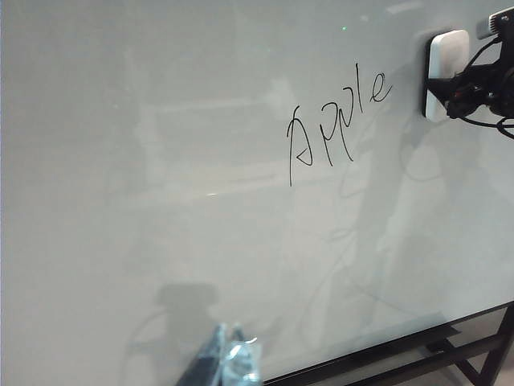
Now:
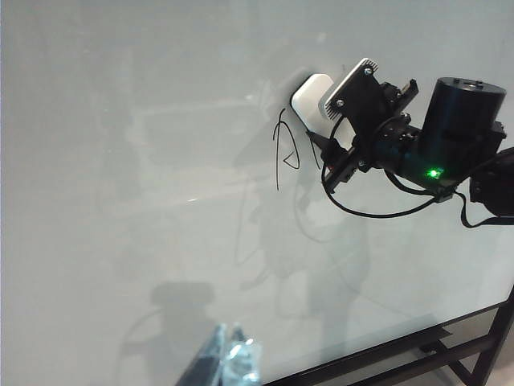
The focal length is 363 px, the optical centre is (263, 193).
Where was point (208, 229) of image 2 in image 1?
[218, 227]
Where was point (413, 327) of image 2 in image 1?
[420, 327]
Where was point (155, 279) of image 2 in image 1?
[163, 278]
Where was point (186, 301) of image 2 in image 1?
[194, 300]
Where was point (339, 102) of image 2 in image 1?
moved
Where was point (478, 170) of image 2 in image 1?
moved
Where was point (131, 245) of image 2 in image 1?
[139, 244]
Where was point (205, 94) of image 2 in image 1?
[218, 89]
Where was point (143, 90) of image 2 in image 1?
[155, 84]
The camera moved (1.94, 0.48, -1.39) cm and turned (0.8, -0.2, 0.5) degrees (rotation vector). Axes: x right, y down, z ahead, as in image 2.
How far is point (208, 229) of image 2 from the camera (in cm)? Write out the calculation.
In image 1: (218, 227)
Lens distortion: small
Without the rotation = (218, 227) rotated by (-0.8, 0.2, -0.5) degrees = (220, 232)
Parallax in x = 220 - 208 = 12 px
Pixels from centre = 220 - 263 = -43 px
Depth = (focal length * move right - pixels from centre * move ahead) / parallax = (363 * 1.94 - (-43) * (-1.39)) / 12 = (704.22 - 59.77) / 12 = 644.45 / 12 = 53.7 cm
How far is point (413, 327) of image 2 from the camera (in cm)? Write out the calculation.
In image 1: (420, 327)
Lens distortion: small
Without the rotation = (420, 327) rotated by (-0.8, 0.2, -0.5) degrees = (424, 332)
Parallax in x = 424 - 413 = 11 px
Pixels from centre = 424 - 263 = 161 px
Depth = (focal length * move right - pixels from centre * move ahead) / parallax = (363 * 1.94 - 161 * (-1.39)) / 11 = (704.22 - (-223.79)) / 11 = 928.01 / 11 = 84.4 cm
